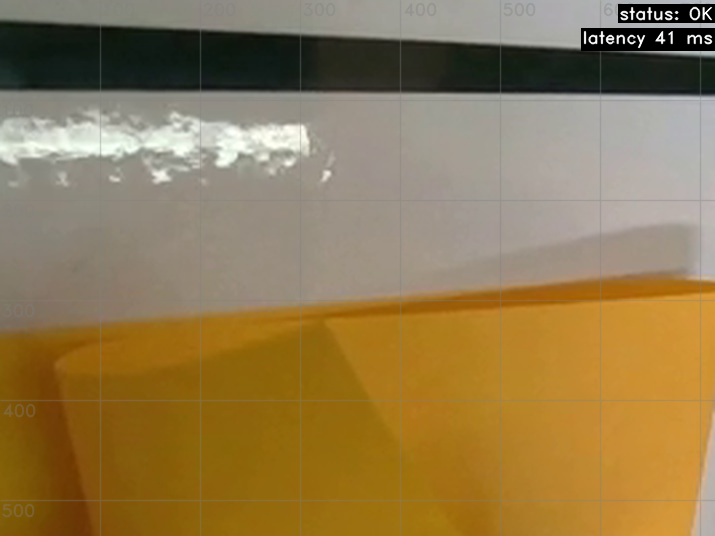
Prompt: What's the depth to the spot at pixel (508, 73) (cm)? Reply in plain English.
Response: Estimated at 9.2 cm.

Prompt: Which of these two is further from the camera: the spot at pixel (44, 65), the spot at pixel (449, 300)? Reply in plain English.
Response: The spot at pixel (449, 300) is further away.

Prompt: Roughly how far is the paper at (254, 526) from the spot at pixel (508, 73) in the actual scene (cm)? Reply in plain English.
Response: I'd say 4.3 cm.

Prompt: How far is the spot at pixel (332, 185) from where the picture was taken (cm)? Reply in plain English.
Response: Roughly 8.3 cm from the viewpoint.

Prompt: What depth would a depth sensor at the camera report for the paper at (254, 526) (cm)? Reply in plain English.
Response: 8.0 cm.

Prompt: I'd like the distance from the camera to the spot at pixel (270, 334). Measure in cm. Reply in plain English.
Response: That's 7.9 cm.

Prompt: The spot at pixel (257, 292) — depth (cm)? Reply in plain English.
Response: That's 8.0 cm.

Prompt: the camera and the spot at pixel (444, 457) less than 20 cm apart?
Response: Yes

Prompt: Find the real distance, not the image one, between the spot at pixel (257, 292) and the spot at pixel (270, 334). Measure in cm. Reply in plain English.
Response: roughly 0.3 cm

